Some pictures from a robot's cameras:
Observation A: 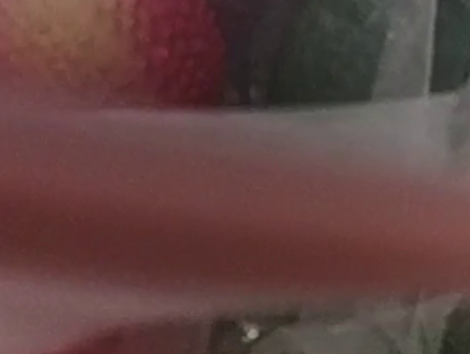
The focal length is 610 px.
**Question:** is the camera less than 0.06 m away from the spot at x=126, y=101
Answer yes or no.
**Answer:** No

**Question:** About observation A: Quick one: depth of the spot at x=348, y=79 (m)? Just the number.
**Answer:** 0.113

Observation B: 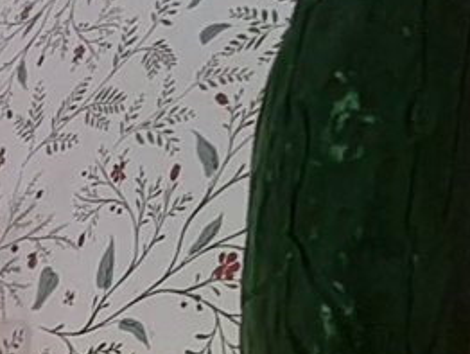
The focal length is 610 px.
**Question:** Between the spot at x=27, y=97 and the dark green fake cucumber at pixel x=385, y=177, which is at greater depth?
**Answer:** spot at x=27, y=97

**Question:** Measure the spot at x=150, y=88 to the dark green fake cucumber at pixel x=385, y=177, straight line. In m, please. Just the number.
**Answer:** 0.332

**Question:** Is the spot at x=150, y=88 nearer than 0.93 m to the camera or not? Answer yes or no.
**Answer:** Yes

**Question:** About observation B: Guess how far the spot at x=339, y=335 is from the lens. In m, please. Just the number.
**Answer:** 0.065

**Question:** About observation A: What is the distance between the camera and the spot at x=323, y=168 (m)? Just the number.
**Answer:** 0.106

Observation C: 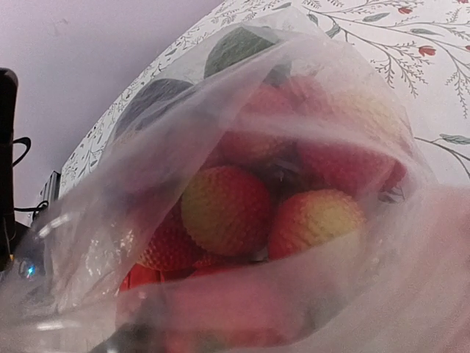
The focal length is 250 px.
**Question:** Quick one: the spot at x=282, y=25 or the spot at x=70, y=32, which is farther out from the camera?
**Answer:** spot at x=70, y=32

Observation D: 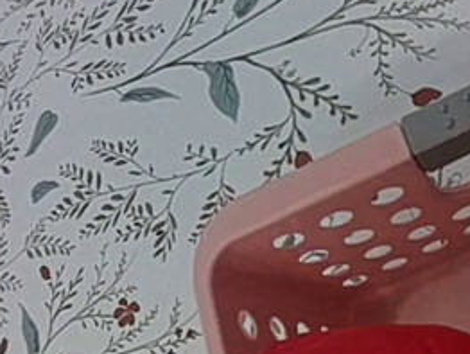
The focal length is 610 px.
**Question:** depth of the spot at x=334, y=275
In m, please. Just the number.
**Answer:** 0.187

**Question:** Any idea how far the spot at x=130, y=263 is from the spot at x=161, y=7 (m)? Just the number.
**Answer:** 0.143

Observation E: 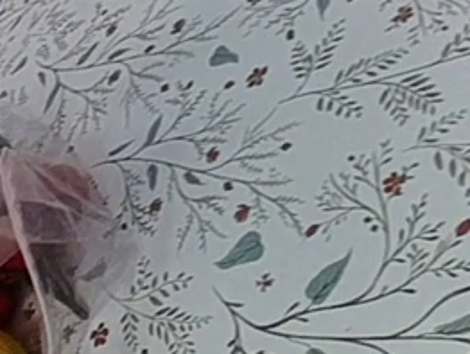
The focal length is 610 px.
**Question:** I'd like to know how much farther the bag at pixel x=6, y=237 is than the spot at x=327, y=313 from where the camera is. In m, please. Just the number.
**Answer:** 0.081

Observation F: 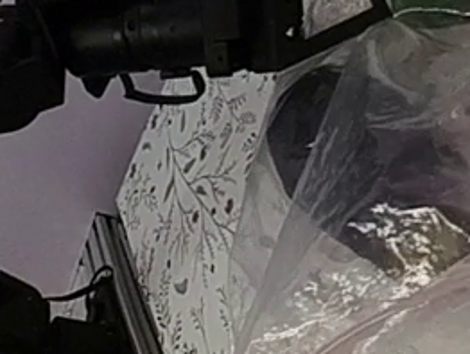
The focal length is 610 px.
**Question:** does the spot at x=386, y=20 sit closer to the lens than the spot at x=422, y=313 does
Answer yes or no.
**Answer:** No

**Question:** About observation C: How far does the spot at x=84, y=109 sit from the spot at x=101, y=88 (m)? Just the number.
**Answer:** 0.061

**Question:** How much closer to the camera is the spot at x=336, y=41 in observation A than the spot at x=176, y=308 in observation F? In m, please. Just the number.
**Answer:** 0.391

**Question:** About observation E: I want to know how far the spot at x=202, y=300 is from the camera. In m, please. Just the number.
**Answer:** 0.349

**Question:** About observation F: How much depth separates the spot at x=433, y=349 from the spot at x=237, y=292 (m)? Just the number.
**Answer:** 0.164

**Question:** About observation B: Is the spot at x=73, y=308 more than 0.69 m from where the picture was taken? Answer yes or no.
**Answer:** No

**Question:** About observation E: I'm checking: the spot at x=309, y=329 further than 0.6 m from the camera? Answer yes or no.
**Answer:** No

